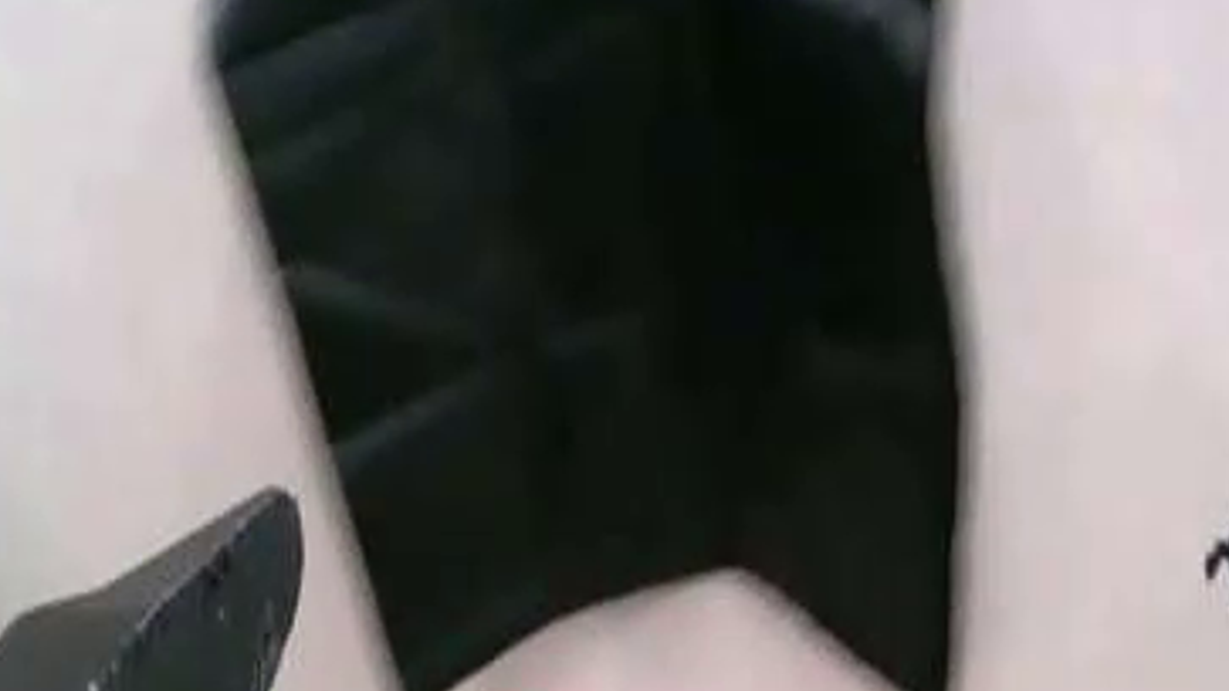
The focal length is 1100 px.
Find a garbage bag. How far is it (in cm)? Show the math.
Pixel: (577, 5)
Opposite edges: (255, 198), (936, 198)
Span in the image = 936 - 255 = 681 px
Real span: about 24.8 cm
Depth = focal length * real span / span in the image = 1100 * 24.8 / 681 = 40.1 cm
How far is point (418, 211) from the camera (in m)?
0.438
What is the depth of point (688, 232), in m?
0.458
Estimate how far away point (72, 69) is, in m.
0.481
